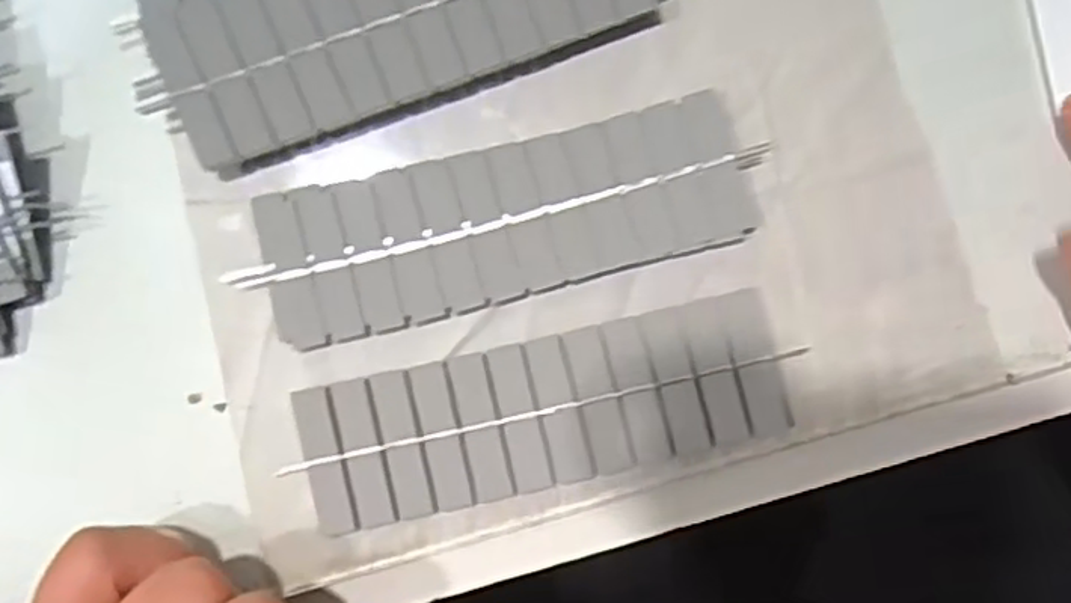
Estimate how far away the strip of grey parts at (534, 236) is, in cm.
23.8
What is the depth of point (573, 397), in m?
0.23
